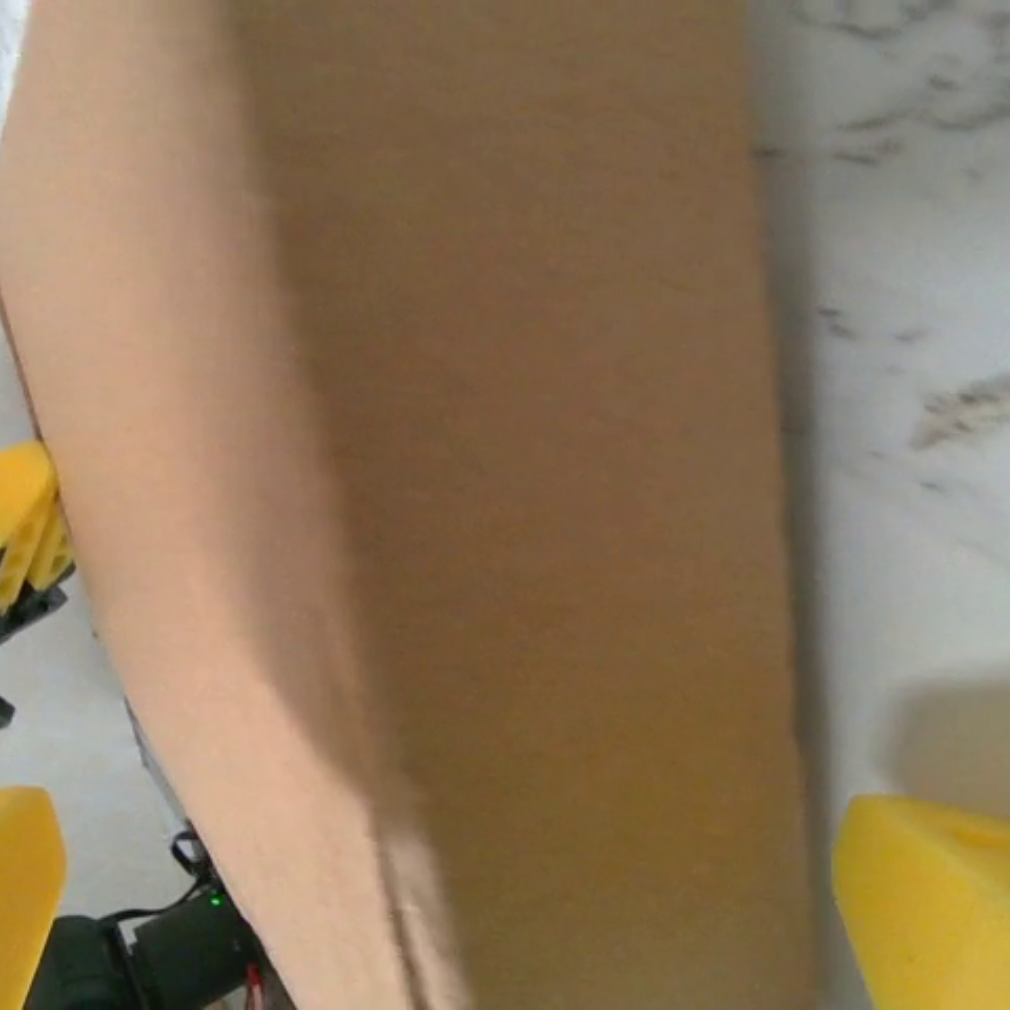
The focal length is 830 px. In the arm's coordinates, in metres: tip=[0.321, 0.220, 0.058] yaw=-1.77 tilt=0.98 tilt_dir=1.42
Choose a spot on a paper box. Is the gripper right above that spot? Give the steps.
Paper box: at (466, 421)
Where the gripper would land: (726, 686)
Error right in the picture: about 0.000 m
Error up in the picture: about 0.048 m
Picture right, in the arm's axes = (cos(yaw), sin(yaw)) = (cos(-1.77), sin(-1.77)) = (-0.198, -0.980)
Picture up, in the arm's axes = (-sin(yaw), cos(yaw)) = (0.980, -0.198)
Move = error right * picture right + error up * picture up = 0.000 * (-0.198, -0.980) + 0.048 * (0.980, -0.198) = (0.047, -0.010) m
New position = tip + move = (0.321, 0.220) + (0.047, -0.010) = (0.368, 0.210) m
Length of the move = sqrt(0.047^2 + (-0.010)^2) = 0.048 m
Lined up (within 0.02 m)? 0.048 >= 0.02, so no
